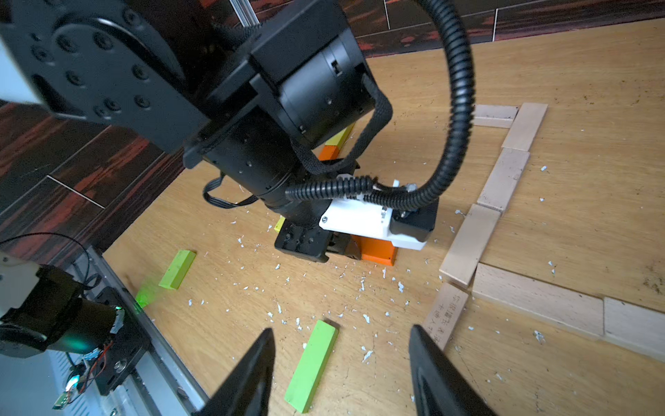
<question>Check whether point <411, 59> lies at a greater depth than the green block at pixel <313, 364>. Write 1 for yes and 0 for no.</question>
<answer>1</answer>
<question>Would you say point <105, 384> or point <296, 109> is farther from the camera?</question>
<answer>point <105, 384></answer>
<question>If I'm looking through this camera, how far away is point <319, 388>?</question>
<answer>approximately 23.6 centimetres</answer>
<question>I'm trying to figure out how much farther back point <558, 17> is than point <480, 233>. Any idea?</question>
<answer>approximately 15.3 centimetres</answer>
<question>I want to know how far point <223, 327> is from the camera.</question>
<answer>approximately 31.4 centimetres</answer>
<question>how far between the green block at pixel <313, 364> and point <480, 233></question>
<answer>approximately 21.9 centimetres</answer>
